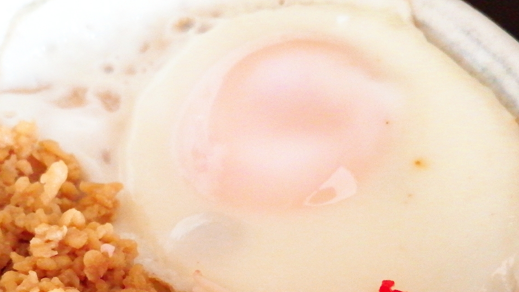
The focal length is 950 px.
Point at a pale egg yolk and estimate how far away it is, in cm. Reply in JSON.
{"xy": [282, 126], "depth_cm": 19.2}
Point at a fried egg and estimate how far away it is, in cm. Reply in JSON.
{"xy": [288, 141], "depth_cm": 19.0}
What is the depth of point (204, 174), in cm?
18.8
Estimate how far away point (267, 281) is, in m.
0.176
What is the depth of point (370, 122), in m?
0.191
